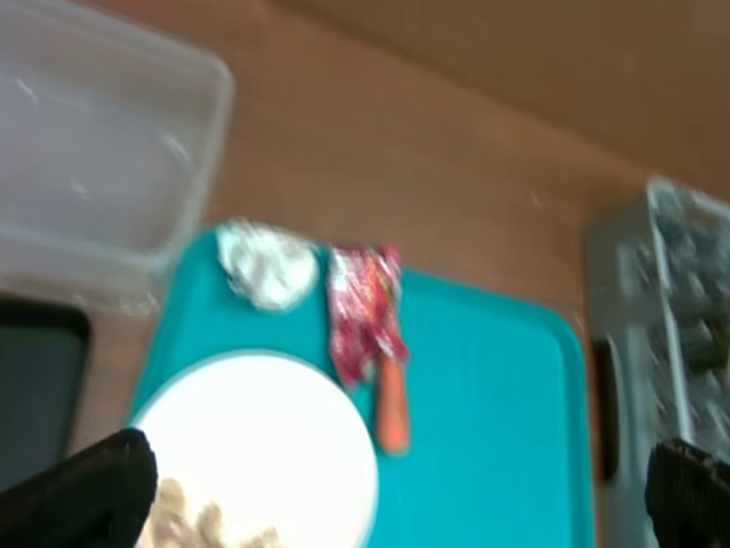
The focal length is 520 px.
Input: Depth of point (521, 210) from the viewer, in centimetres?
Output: 61.4 cm
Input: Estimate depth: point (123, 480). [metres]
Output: 0.089 m
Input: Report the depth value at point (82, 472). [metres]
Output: 0.078 m
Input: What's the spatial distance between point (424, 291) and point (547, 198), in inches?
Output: 9.3 in
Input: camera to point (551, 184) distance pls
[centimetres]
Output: 64.9 cm
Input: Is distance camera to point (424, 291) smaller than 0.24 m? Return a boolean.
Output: False
